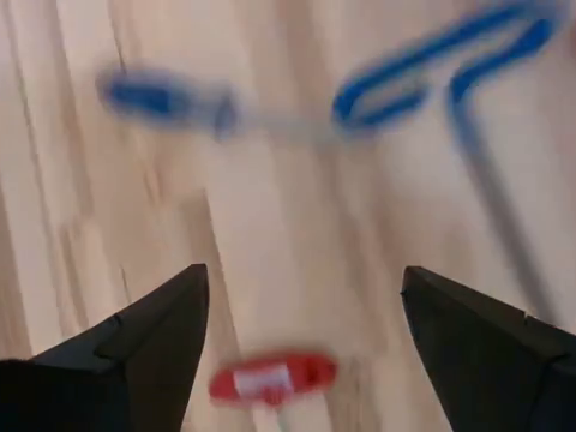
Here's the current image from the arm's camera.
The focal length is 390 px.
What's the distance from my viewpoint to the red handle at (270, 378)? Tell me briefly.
In this image, the depth of the red handle at (270, 378) is roughly 211 millimeters.
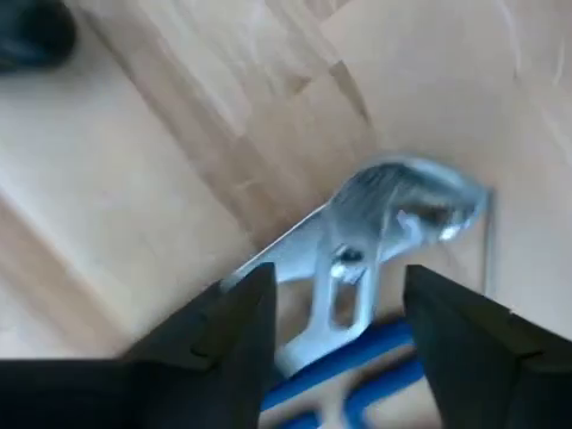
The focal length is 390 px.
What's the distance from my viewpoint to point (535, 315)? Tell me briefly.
In this image, the depth of point (535, 315) is roughly 136 millimeters.
